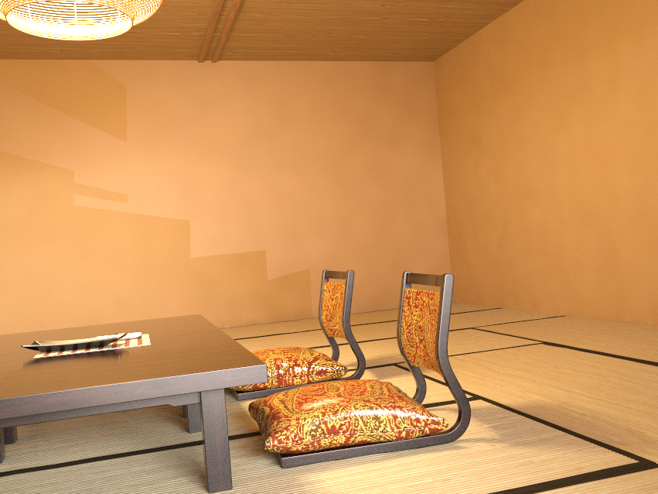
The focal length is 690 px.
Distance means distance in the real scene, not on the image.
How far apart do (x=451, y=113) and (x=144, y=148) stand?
2.96 m

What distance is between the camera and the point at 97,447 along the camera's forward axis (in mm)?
2552

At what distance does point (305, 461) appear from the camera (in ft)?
6.95

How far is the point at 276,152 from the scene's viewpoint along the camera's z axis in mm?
6591

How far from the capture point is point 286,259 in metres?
6.59

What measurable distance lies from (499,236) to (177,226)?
2915mm

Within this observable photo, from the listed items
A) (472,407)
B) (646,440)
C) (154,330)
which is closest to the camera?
(646,440)

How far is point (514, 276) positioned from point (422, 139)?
1890mm

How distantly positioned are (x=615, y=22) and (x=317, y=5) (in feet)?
7.04

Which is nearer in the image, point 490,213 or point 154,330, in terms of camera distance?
point 154,330

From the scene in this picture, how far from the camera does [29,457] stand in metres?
2.51

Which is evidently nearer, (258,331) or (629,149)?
(629,149)

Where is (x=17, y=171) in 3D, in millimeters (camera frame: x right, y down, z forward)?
(-2674, -648, 5975)

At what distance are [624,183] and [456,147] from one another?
2436 mm

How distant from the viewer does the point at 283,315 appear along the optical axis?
6.57 m

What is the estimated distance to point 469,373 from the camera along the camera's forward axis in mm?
3303

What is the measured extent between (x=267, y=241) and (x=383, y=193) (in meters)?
1.27

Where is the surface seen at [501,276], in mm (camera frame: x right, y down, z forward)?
(1540, 266, 6075)

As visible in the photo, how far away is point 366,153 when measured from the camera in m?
6.84

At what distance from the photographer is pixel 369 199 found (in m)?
6.83

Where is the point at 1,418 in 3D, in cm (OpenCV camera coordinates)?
(-80, 42, 171)

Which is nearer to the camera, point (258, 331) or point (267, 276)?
point (258, 331)

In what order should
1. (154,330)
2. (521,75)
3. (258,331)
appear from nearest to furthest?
(154,330) < (521,75) < (258,331)
